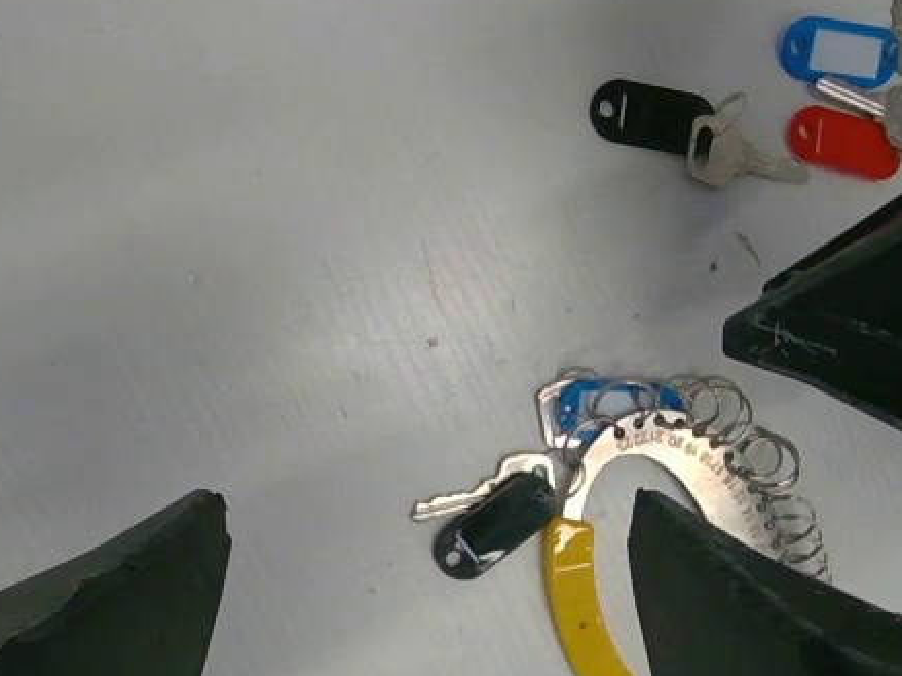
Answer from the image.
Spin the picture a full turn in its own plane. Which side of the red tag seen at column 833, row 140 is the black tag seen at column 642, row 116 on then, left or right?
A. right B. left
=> B.
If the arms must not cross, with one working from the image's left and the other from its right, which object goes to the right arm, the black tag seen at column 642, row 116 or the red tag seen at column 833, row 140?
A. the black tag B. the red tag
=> B.
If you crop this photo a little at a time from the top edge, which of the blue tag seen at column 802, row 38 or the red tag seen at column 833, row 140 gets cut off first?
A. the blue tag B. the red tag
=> A.
